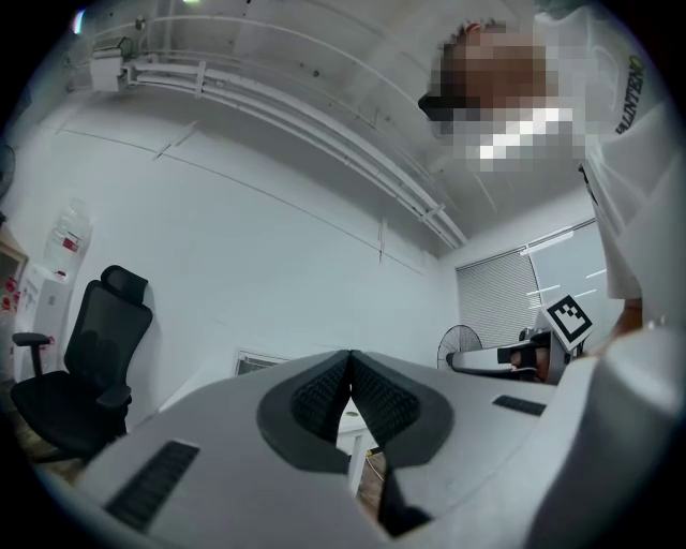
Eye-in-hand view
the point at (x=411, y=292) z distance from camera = 1.9 meters.
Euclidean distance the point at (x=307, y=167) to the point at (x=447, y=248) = 2.5 meters.
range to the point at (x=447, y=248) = 2.5 meters.
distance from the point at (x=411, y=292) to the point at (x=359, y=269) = 0.8 meters.
